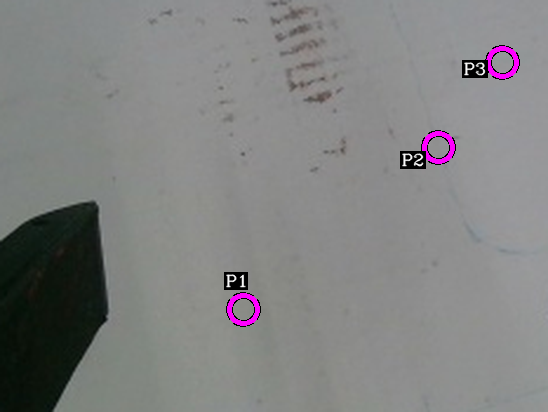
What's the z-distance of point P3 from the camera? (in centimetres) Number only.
31.6

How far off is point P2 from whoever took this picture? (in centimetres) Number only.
30.1

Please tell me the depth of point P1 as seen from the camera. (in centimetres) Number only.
27.5

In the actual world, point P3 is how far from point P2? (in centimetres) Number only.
7.3

